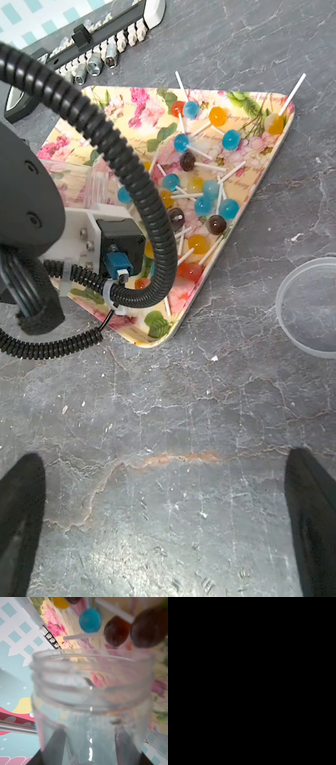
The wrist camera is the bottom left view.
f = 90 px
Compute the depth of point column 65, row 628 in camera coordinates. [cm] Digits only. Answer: 13.0
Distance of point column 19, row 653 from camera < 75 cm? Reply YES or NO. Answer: YES.
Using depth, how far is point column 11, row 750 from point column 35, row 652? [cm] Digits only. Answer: 60.5
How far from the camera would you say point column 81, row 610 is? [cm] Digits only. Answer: 7.3
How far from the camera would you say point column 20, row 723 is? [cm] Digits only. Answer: 55.7
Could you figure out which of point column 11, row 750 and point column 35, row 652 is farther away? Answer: point column 11, row 750
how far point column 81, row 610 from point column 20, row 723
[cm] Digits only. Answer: 66.0
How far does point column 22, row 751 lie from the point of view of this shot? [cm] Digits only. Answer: 67.7
